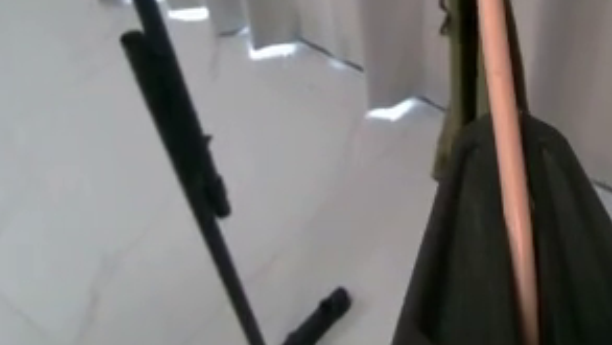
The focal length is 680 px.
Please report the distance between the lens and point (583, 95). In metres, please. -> It's about 1.266 m away.
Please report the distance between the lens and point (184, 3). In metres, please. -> 2.019 m from the camera.
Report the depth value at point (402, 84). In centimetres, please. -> That's 161.4 cm.
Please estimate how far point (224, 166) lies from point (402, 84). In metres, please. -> Around 0.457 m, point to point.
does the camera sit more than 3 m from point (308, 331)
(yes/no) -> No
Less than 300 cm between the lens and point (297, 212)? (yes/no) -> Yes
